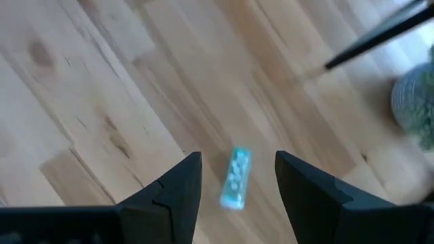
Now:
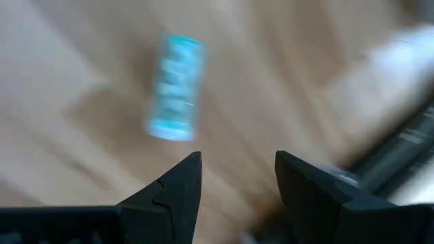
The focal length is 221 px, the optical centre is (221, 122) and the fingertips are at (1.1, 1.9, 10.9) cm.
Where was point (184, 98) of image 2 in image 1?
[238, 182]
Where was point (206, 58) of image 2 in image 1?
[253, 158]
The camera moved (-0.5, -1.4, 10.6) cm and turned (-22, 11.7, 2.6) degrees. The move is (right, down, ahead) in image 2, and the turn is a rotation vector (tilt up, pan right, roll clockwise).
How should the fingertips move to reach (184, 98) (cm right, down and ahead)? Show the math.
Same point in image 1: (238, 182)
Lens distortion: small, but there's too little parallax to triangulate reliably
Estimated depth ~ 16.1 cm
Right of the camera = (x - centre x) * depth / focal length = (184 - 221) * 16.1 / 221 = -2.7 cm
Down from the camera = (y - centre y) * depth / focal length = (98 - 122) * 16.1 / 221 = -1.7 cm
Offset = (right, down, depth) - fingertips = (-2.7, -1.7, 16.1) - (1.1, 1.9, 10.9) = (-3.8, -3.6, 5.2) cm
Between the fingers? no
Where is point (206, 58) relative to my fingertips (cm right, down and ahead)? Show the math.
Same point in image 1: (253, 158)
Lens distortion: small, but there's too little parallax to triangulate reliably
Estimated depth ~ 15.8 cm
Right of the camera = (x - centre x) * depth / focal length = (206 - 221) * 15.8 / 221 = -1.1 cm
Down from the camera = (y - centre y) * depth / focal length = (58 - 122) * 15.8 / 221 = -4.6 cm
Offset = (right, down, depth) - fingertips = (-1.1, -4.6, 15.8) - (1.1, 1.9, 10.9) = (-2.2, -6.5, 4.9) cm
Between the fingers? no
